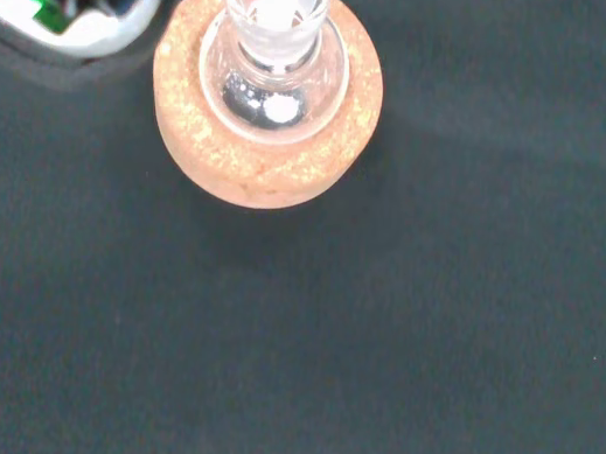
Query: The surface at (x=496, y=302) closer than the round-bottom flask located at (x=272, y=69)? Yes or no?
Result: no
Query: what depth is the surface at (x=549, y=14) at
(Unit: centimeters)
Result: ~31 cm
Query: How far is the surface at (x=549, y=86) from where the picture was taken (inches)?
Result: ~12 in
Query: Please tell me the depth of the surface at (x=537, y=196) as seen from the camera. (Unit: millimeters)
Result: ~286 mm
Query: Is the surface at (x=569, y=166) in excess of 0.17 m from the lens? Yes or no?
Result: yes
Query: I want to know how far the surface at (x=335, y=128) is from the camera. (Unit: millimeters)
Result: ~243 mm
